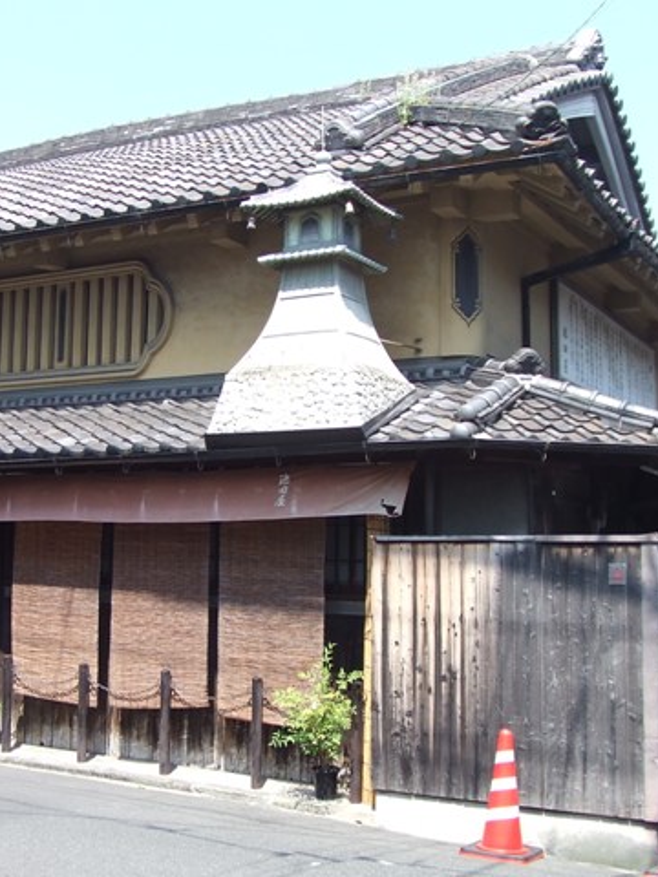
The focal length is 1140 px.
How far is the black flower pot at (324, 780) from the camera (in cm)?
1029.7
